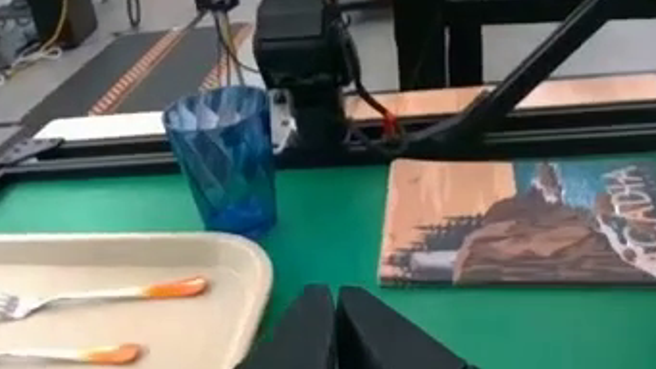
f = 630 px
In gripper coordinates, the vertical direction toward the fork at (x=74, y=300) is down.
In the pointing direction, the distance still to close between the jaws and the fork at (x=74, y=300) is 35 cm.
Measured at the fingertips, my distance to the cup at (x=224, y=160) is 40 cm.
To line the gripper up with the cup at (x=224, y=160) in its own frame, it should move 6 cm left and 8 cm down.
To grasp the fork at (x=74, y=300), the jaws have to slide left.
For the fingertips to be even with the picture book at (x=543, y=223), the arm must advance 35 cm.
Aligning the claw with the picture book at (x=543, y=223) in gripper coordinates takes 19 cm right and 12 cm down.
